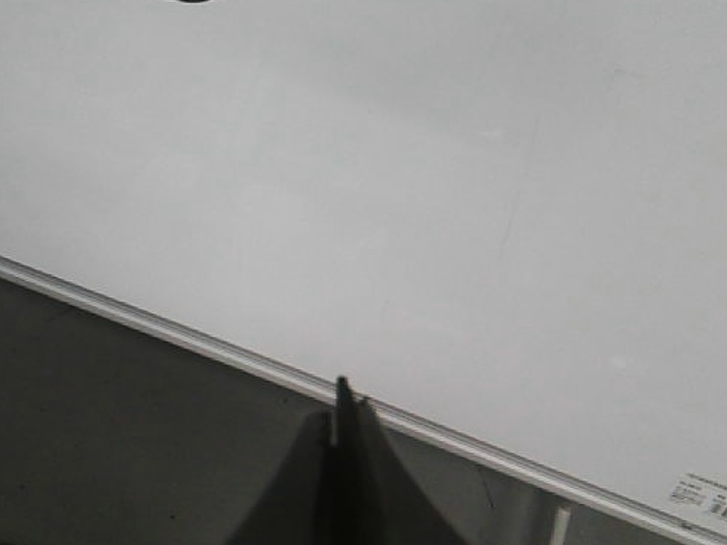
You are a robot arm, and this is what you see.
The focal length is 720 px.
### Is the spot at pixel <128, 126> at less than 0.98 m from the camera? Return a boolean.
True

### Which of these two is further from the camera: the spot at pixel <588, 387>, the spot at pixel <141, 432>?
The spot at pixel <141, 432>

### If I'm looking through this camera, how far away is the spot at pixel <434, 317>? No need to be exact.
0.43 m

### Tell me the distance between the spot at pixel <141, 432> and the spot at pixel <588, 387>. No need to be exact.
0.85 m

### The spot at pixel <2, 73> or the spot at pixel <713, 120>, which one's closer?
The spot at pixel <713, 120>

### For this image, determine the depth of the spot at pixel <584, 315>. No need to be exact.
0.40 m

